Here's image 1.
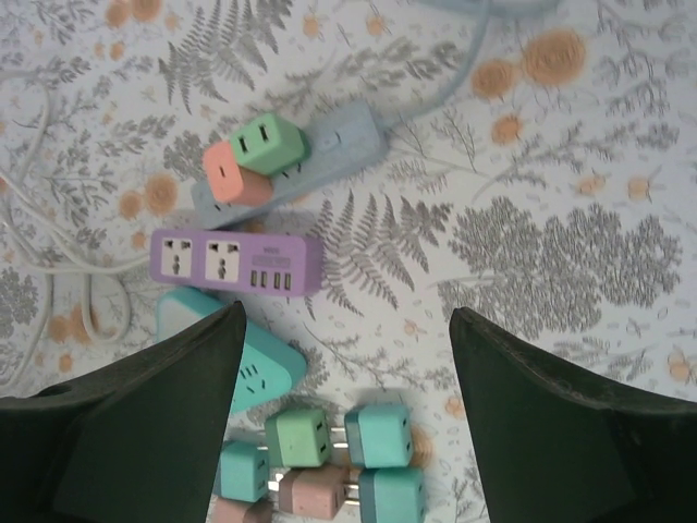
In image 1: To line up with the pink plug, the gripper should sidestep left.
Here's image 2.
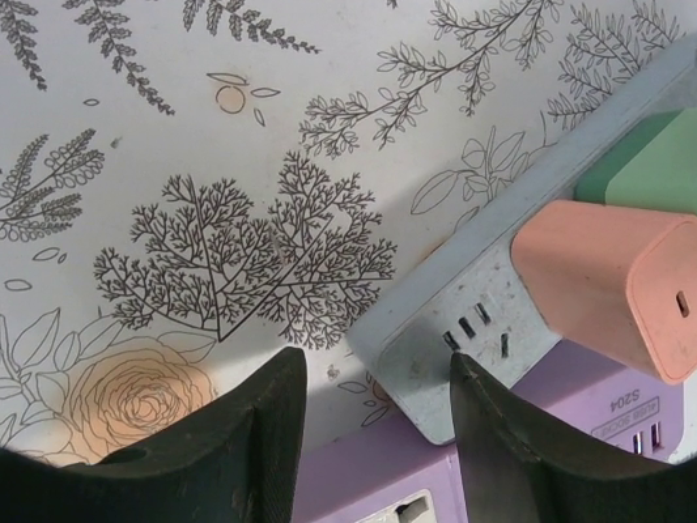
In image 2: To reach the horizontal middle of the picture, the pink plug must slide left.
